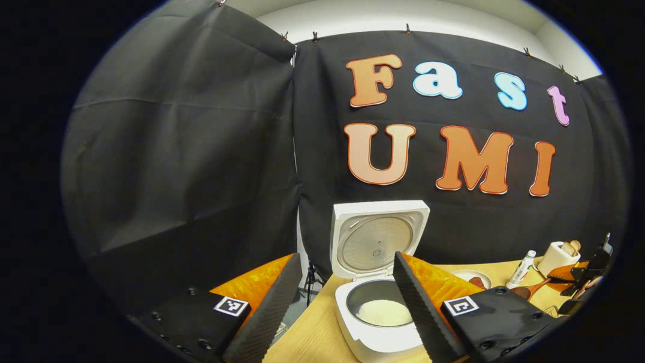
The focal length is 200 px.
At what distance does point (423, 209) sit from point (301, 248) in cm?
89.7

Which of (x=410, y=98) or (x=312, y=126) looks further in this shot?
(x=312, y=126)

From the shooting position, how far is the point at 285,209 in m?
0.95

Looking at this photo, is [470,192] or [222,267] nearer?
[222,267]

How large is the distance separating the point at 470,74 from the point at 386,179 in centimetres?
74.1

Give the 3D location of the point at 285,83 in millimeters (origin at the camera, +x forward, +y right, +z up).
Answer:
(867, -213, 575)

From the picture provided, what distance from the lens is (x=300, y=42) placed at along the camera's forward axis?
0.89m

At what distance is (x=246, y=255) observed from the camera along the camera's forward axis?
70.4cm

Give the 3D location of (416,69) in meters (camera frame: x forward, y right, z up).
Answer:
(0.675, 0.423, 0.601)

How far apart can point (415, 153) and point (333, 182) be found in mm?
435

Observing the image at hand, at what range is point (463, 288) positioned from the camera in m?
0.07

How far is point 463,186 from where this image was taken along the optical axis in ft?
2.19

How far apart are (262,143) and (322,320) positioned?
77.7 cm

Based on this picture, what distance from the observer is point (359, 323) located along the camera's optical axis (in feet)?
0.97

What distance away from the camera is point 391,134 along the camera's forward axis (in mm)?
774

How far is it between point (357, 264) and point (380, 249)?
0.07 metres

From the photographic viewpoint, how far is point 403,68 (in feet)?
2.29

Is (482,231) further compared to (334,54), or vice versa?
(334,54)

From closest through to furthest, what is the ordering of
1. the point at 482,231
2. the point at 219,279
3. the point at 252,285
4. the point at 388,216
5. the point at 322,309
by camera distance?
the point at 252,285
the point at 388,216
the point at 322,309
the point at 219,279
the point at 482,231

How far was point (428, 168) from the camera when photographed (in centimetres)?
72.7

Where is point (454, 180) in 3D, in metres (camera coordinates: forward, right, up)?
(0.681, 0.560, 0.001)

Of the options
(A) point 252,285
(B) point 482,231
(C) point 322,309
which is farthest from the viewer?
(B) point 482,231

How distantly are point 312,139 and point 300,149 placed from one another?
8.7 cm
